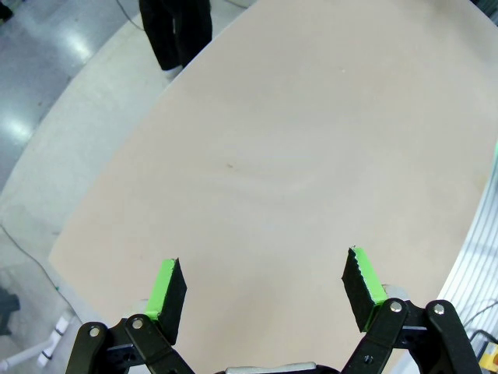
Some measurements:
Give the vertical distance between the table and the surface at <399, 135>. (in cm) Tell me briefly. Relative to the table, the height of the surface at <399, 135> is 0.0 cm.
